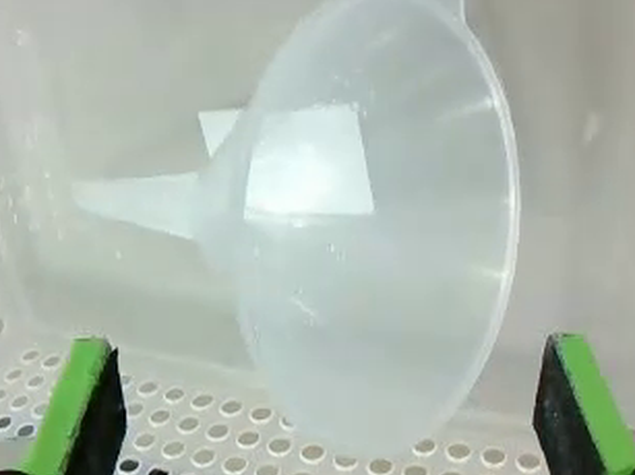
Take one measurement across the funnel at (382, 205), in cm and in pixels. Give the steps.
Physical size: about 11.2 cm
Edges: (265, 66), (495, 340)
Size in pixels = sqrt((495 - 265)^2 + (340 - 66)^2) = 358 px
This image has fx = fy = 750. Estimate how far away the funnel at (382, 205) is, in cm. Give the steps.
Depth = focal length * physical size / size in pixels = 750 * 11.2 / 358 = 23.5 cm
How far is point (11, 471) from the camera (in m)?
0.096
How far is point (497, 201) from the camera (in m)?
0.212
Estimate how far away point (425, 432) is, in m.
0.252
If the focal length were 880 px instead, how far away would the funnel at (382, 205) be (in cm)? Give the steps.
Depth = focal length * physical size / size in pixels = 880 * 11.2 / 358 = 27.5 cm
